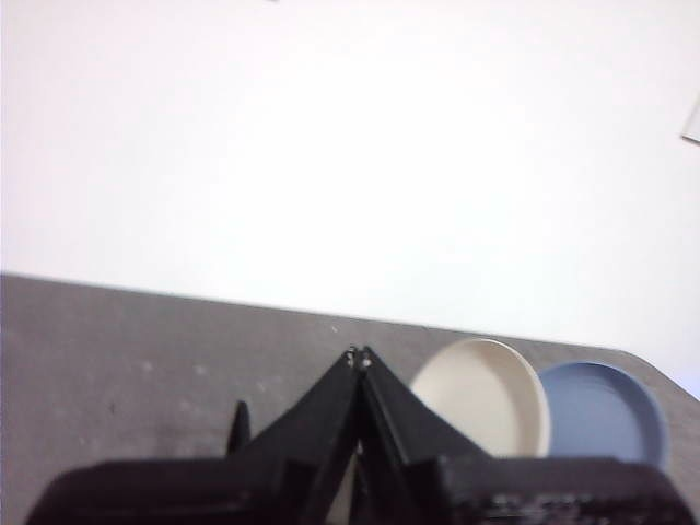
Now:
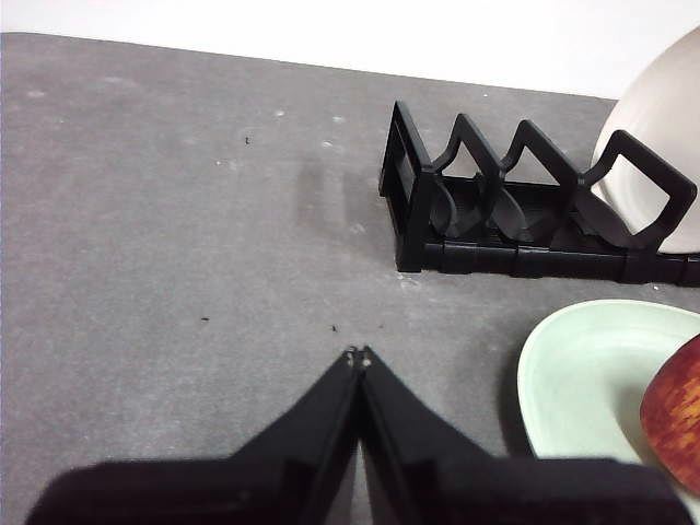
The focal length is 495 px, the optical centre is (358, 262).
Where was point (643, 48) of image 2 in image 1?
[455, 293]
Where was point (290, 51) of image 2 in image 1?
[168, 286]
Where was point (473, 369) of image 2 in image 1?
out of view
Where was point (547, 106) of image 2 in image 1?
[381, 336]
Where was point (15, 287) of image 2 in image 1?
out of view
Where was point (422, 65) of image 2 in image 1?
[284, 299]
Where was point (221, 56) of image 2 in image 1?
[103, 291]
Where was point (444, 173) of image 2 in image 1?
hidden
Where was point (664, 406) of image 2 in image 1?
out of view
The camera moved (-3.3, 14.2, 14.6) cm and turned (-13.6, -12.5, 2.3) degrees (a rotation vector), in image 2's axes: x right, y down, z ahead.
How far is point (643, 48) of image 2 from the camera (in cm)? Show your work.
In image 1: (455, 293)
Lens distortion: small
With the camera's turn undone = (455, 293) rotated by (13.6, 12.5, -2.3) degrees = (576, 165)
Disparity in y = 165 - 48 = 117 px
Pixels from centre = 165 - 262 = -97 px
Depth = (focal length × move down - pixels from centre × move ahead) / disparity = (495 × 14.2 - (-97) × 14.6) / 117 = (7029 - (-1416.2)) / 117 = 8445.2 / 117 = 72.2 cm
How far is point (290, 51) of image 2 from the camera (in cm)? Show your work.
In image 1: (168, 286)
Lens distortion: small
With the camera's turn undone = (168, 286) rotated by (13.6, 12.5, -2.3) degrees = (281, 174)
Disparity in y = 174 - 51 = 123 px
Pixels from centre = 174 - 262 = -88 px
Depth = (focal length × move down - pixels from centre × move ahead) / disparity = (495 × 14.2 - (-88) × 14.6) / 123 = (7029 - (-1284.8)) / 123 = 8313.8 / 123 = 67.6 cm
